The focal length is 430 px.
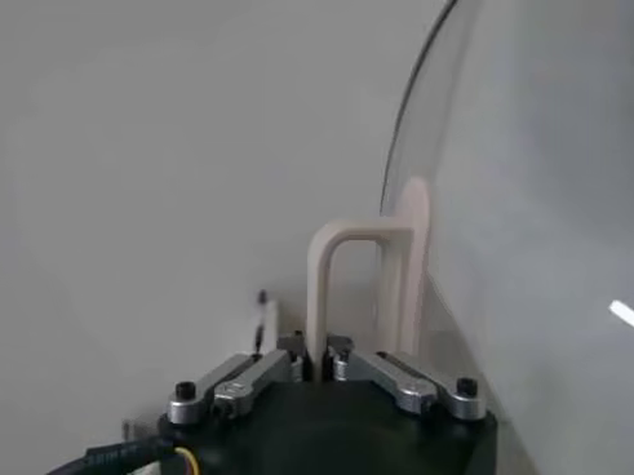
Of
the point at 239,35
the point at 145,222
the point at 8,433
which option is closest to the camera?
the point at 239,35

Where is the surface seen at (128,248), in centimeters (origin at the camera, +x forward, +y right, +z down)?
(58.0, -26.6, 1.5)

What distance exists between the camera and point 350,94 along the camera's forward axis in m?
0.512

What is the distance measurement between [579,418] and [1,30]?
0.635m

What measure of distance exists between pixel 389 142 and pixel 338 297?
0.244m

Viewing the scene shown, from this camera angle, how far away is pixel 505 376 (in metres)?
0.377

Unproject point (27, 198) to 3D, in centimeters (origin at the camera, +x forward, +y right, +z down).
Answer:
(52.8, -37.8, -5.1)

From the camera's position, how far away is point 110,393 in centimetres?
70.1

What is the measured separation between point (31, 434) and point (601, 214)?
90.6cm

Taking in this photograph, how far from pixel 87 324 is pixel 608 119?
26.73 inches

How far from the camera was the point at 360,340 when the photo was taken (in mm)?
690

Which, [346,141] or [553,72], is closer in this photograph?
[553,72]

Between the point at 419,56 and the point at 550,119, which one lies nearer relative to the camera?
the point at 550,119

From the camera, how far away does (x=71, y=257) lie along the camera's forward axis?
0.576m

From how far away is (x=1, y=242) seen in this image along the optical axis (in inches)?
21.75

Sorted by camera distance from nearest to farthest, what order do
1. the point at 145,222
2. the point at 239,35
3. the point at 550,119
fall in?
1. the point at 550,119
2. the point at 239,35
3. the point at 145,222

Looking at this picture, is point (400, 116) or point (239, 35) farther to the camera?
point (400, 116)

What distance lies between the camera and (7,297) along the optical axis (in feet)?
1.945

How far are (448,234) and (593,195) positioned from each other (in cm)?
21.8

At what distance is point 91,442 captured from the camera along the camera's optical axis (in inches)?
29.34

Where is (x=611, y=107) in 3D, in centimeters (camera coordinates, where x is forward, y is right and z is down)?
(27.6, 18.4, -8.1)

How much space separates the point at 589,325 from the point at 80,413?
776 mm

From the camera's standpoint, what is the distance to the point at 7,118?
18.86 inches
